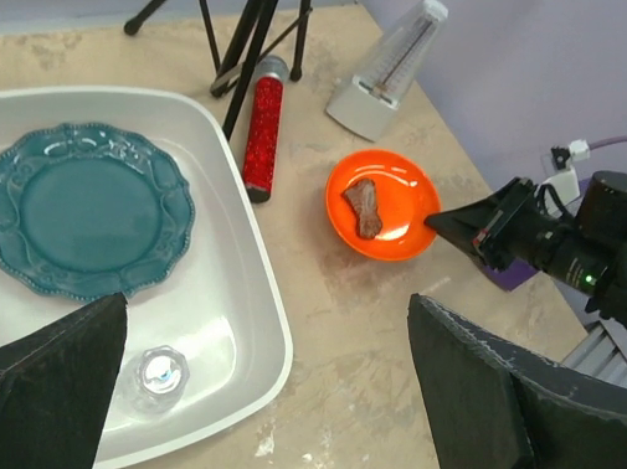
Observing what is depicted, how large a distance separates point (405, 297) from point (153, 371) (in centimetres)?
36.2

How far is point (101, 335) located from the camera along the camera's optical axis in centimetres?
12.5

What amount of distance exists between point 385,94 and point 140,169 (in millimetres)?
367

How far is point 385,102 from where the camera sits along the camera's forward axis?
70.1 centimetres

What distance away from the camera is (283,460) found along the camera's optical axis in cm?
49.7

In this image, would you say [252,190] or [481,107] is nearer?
[252,190]

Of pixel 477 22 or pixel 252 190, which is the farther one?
pixel 477 22

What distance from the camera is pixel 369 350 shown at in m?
0.598

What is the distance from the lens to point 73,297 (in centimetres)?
43.4

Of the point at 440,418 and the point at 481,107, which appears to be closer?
the point at 440,418

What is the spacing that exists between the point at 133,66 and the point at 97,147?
0.162 m

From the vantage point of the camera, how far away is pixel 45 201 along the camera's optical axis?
47.3cm

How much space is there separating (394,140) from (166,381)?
20.80 inches

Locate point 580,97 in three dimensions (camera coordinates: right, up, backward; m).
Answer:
(0.384, 0.198, -0.705)

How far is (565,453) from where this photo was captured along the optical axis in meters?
0.068

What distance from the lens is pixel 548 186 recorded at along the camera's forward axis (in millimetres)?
539

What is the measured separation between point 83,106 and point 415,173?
1.325 feet

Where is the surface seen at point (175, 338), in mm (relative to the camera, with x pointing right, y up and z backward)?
(-143, -107, -496)

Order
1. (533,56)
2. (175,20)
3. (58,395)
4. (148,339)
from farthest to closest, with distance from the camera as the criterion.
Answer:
(533,56)
(175,20)
(148,339)
(58,395)

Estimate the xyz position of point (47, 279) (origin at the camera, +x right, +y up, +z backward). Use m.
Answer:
(-0.245, -0.042, -0.433)

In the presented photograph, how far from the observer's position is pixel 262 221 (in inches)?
23.90

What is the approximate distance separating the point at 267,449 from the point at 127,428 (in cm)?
14.3

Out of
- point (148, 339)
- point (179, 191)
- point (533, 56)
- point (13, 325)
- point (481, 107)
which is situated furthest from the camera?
point (481, 107)
